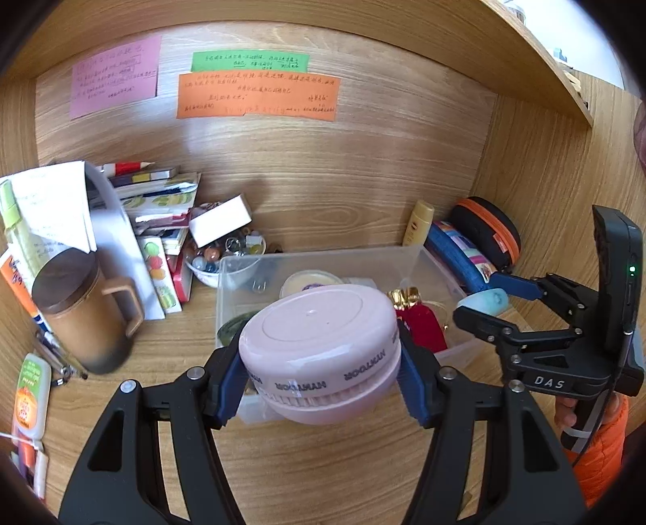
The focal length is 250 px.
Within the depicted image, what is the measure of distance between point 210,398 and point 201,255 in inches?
9.35

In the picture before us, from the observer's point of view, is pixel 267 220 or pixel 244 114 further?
pixel 267 220

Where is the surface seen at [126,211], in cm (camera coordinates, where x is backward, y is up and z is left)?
(-18.2, 4.9, 19.1)

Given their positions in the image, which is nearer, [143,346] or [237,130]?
[143,346]

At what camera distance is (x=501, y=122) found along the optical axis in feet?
1.055

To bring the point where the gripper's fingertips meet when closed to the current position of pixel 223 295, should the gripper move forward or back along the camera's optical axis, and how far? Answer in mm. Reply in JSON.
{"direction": "forward", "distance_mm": 90}

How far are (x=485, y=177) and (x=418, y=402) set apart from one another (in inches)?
19.13

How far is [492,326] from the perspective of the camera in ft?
0.453

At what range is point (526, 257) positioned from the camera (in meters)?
0.326

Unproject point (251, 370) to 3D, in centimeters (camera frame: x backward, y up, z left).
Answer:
(-8.1, -4.0, 2.6)

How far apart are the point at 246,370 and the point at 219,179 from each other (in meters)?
0.284

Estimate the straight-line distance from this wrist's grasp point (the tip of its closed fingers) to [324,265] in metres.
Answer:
0.164

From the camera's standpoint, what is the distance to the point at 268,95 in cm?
25.5

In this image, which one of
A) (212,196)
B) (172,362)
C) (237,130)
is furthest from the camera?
(212,196)

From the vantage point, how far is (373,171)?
1.201ft

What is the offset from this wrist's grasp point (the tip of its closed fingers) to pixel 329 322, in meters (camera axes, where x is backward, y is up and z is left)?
(0.043, 0.013, -0.003)

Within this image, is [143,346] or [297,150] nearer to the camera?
[143,346]

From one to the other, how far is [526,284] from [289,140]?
32.4cm

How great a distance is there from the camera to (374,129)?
1.061ft

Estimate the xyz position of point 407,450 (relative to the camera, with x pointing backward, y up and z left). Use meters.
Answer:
(-0.173, -0.178, -0.079)

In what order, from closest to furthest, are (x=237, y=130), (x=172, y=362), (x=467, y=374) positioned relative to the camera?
(x=172, y=362), (x=467, y=374), (x=237, y=130)

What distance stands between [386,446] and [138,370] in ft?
0.870

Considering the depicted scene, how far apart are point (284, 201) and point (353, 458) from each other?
13.07 inches

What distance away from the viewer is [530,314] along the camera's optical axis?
0.317 metres

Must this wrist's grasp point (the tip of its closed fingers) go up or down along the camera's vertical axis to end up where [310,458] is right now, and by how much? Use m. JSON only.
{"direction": "down", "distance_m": 0.136}

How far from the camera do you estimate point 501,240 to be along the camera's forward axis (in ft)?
1.063

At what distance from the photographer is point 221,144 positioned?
27.6 cm
